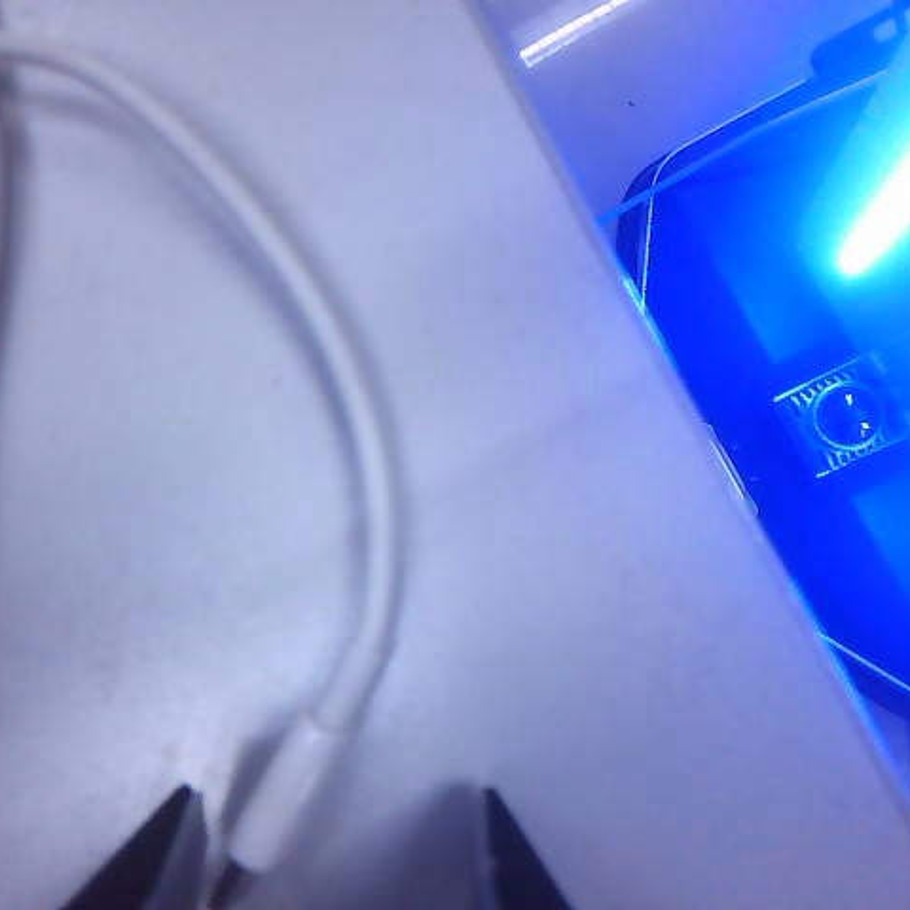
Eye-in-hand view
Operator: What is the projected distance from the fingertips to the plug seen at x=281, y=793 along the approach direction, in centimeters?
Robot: 0.9 cm
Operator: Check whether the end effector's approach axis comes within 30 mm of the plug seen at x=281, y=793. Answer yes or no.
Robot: Yes
